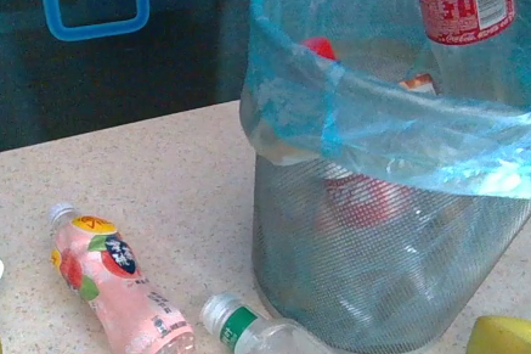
### If a curtain were drawn across the photo starting from the left edge, would the bottle @ (x=150, y=337) be hidden before the centre is?
Yes

### Suppose the image is mirrored across its vertical midline. Is the bottle @ (x=150, y=337) then right or left of centre?
Right

